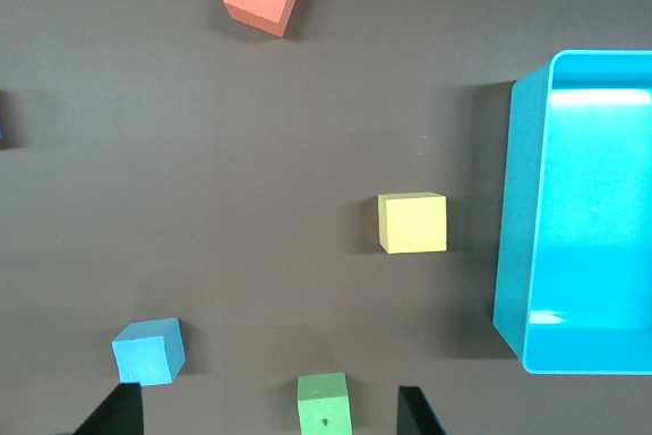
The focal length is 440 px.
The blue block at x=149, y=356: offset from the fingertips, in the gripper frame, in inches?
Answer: Shift 6.3 in left, 4.6 in down and 12.8 in forward.
